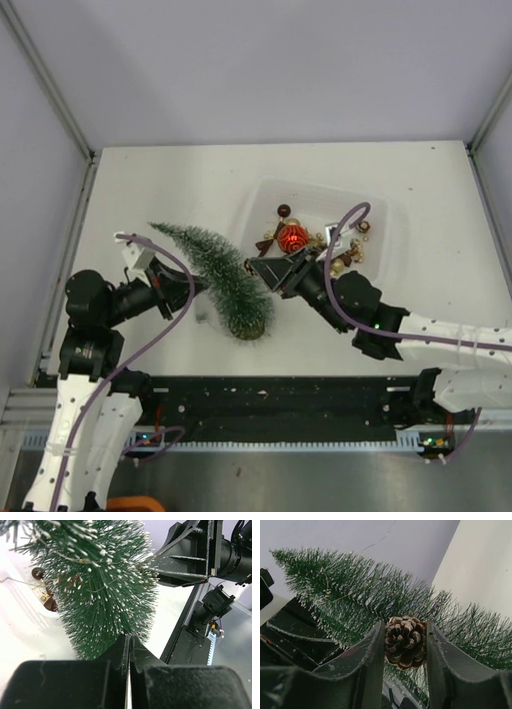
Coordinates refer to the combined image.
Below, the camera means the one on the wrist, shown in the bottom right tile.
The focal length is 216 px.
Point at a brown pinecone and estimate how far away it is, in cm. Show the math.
Position in the image: (405, 641)
Opposite edges: (405, 669), (406, 616)
Size in pixels = √((406 - 405)² + (669 - 616)²) = 53 px
True size ≈ 3.5 cm
Distance = focal length · true size / size in pixels = 216 · 3.5 / 53 = 14.3 cm
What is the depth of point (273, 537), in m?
0.574
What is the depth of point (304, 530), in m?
0.604
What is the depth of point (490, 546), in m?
0.544
